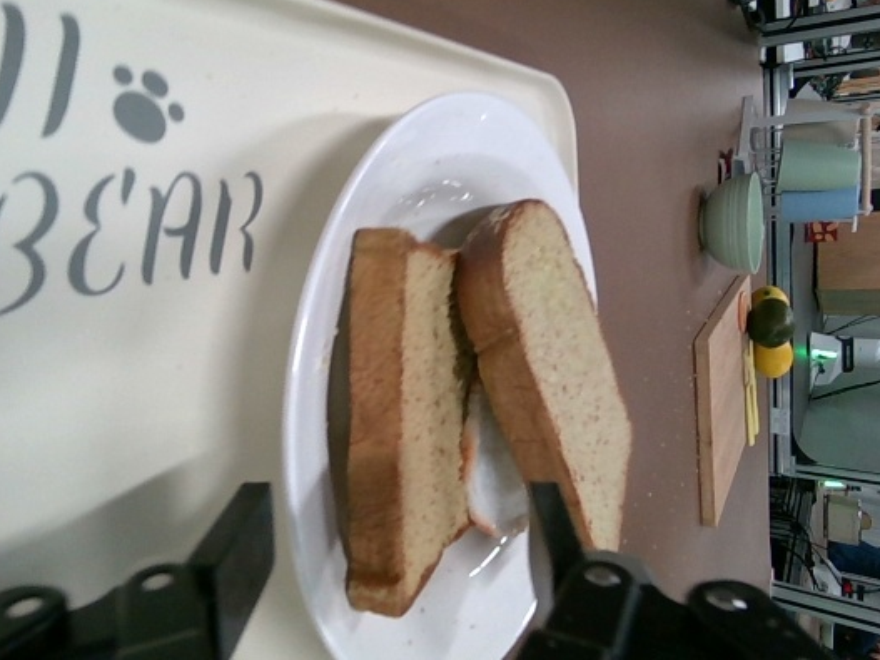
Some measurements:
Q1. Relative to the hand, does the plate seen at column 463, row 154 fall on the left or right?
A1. right

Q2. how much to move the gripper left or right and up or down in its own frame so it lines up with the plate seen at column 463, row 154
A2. right by 0.7 in and up by 3.8 in

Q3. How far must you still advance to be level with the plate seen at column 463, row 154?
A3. 3.4 in

